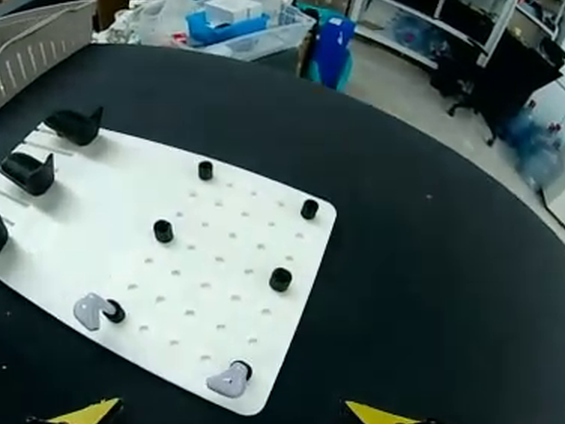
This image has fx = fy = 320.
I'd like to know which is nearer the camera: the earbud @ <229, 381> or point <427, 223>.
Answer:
The earbud @ <229, 381>, it seems.
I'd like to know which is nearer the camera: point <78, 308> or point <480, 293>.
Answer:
Point <78, 308>, it seems.
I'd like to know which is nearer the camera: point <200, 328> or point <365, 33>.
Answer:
Point <200, 328>, it seems.
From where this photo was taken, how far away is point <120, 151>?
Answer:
Somewhere near 24.0 cm.
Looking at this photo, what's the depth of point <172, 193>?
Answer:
Point <172, 193> sits about 22.0 cm away.
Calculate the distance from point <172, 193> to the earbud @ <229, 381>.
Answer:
It comes to 14.4 cm.
